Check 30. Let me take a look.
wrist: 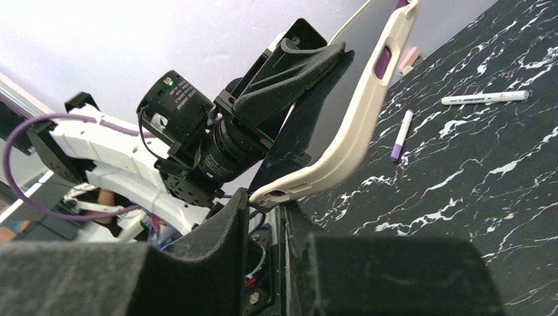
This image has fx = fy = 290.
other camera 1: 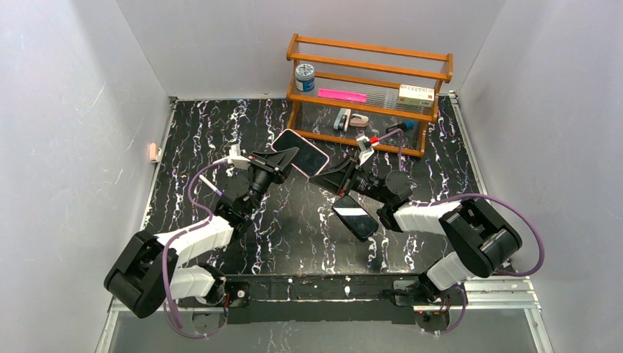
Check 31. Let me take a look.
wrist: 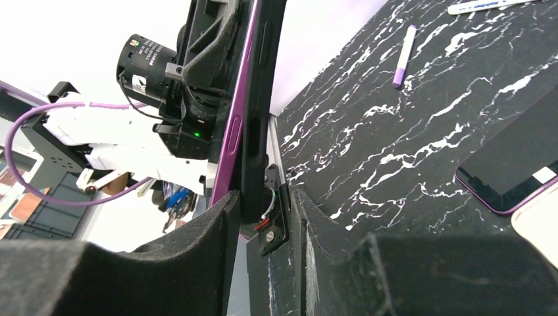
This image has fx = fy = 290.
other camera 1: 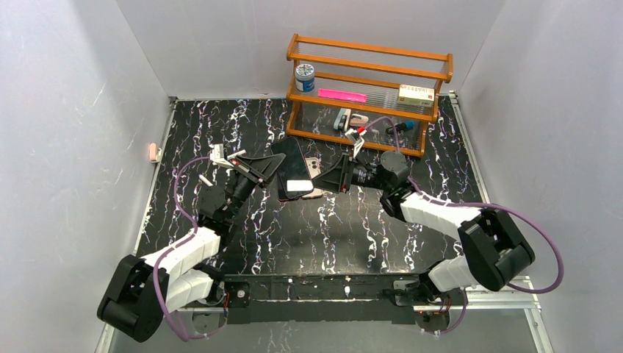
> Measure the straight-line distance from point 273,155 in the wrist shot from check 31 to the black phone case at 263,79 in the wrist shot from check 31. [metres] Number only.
0.538
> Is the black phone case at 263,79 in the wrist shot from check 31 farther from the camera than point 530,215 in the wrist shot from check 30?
Nope.
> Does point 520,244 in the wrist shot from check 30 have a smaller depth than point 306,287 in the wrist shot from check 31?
Nope.
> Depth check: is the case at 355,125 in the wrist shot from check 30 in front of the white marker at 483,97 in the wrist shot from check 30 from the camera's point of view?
Yep.
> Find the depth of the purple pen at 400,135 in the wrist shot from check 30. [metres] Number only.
0.500
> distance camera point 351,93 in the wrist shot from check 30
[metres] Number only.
0.104
